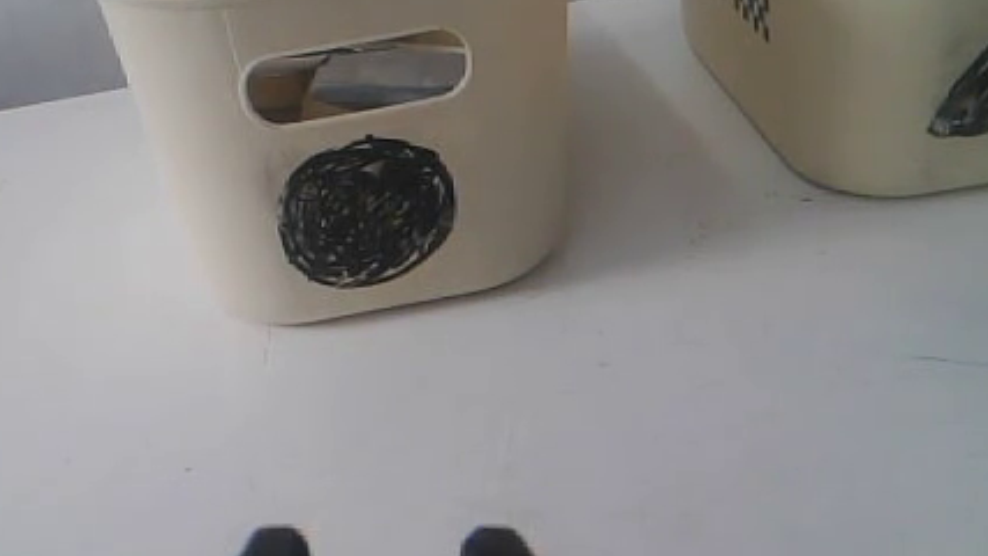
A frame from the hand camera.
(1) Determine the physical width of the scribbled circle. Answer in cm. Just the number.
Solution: 6.8
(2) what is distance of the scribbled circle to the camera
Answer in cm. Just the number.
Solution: 43.1
